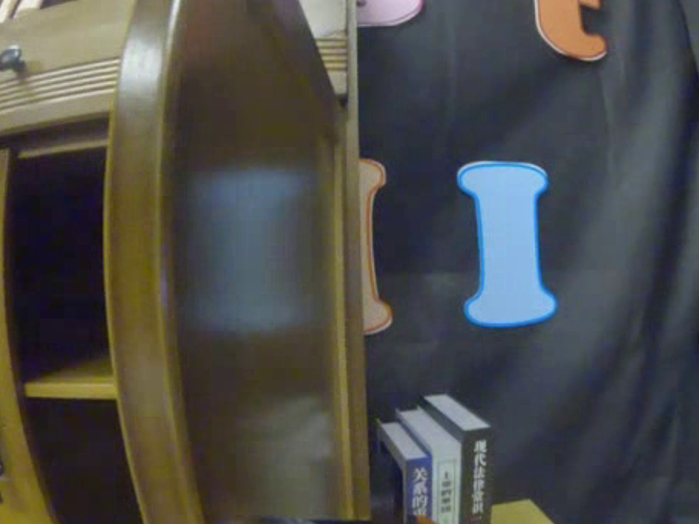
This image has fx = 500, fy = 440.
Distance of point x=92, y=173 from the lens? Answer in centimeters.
38.7 centimeters
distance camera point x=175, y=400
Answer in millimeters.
97 millimeters
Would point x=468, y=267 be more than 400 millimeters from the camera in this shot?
Yes
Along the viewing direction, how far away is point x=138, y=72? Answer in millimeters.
98 millimeters
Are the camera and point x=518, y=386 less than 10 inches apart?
No
